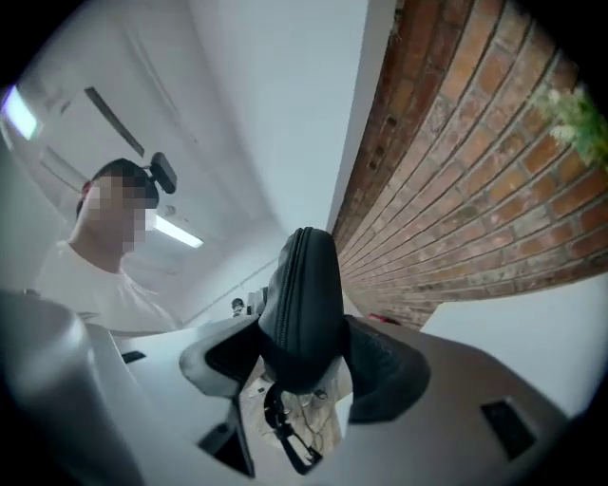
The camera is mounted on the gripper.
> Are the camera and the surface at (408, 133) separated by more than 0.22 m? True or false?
true
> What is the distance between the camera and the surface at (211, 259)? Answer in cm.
309.9
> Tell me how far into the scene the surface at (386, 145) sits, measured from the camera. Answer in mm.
389
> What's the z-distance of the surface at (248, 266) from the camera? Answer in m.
2.971
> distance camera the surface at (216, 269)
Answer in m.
3.025
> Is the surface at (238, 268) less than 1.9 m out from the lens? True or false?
false
